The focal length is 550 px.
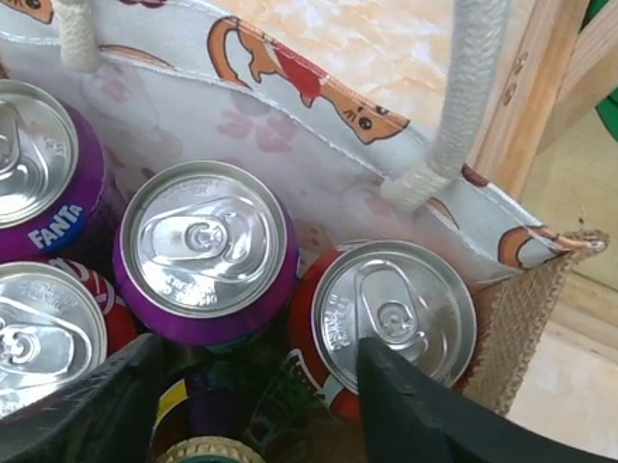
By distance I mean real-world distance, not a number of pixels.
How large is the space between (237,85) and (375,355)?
4.05 inches

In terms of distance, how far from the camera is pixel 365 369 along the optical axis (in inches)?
4.63

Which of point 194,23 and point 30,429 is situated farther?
point 194,23

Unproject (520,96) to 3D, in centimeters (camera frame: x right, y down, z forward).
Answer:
(10.8, -6.9, 29.6)

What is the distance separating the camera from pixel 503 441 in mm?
77

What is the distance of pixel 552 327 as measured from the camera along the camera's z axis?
11.56 inches

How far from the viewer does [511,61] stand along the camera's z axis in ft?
1.168

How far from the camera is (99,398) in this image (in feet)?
0.295

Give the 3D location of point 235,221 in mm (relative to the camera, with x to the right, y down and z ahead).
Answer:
(-24, -3, 179)

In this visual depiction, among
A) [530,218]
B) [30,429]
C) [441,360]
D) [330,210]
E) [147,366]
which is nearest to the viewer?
[30,429]

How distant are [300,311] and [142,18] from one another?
0.102 metres

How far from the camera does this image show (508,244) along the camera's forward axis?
163 mm

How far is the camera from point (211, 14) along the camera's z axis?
0.162 metres

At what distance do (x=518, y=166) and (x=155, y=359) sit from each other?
21.1cm

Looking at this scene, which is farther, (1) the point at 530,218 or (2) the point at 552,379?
(2) the point at 552,379

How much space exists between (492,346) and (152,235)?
0.356 ft

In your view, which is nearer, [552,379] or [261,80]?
[261,80]

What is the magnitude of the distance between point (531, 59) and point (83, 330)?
0.879ft

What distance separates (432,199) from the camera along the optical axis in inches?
6.75

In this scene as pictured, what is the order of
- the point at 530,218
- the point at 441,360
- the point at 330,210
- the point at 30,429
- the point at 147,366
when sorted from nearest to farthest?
the point at 30,429
the point at 147,366
the point at 530,218
the point at 441,360
the point at 330,210

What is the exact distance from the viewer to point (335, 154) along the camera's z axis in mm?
180

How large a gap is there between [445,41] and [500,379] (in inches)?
10.46

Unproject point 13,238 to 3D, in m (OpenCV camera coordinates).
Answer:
(-0.095, 0.002, 0.171)
